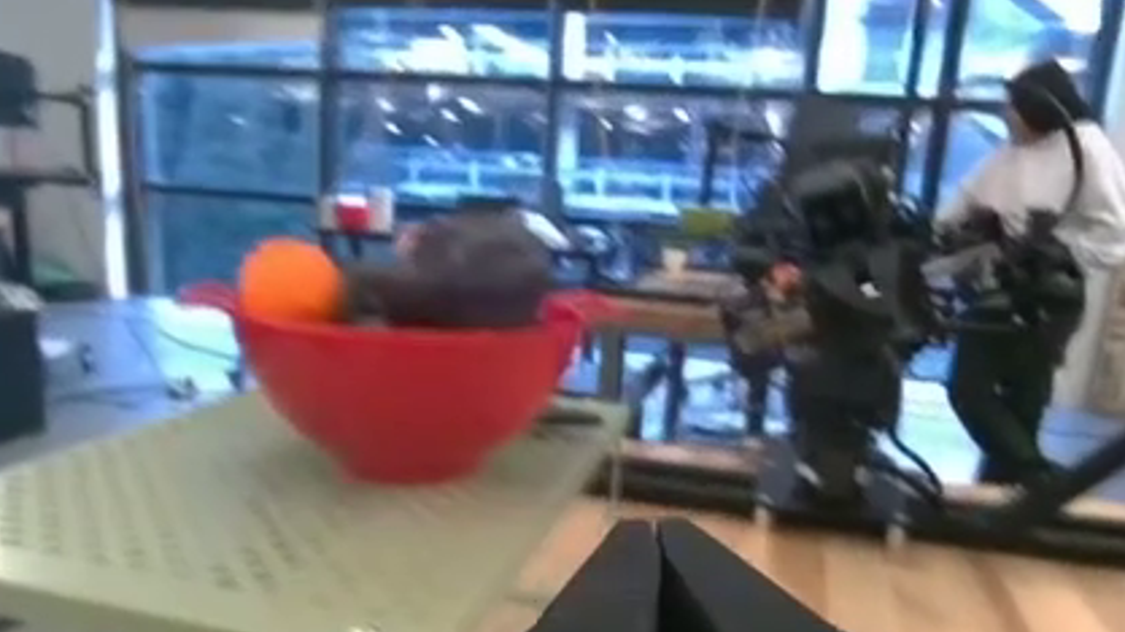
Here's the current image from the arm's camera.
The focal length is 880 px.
Input: How wide should I open the fingers to get around the orange fruit at (292, 284)?
Output: about 0.04 m
Input: Can you estimate how far the orange fruit at (292, 284) is from the person at (1029, 171)?
Output: about 2.64 m
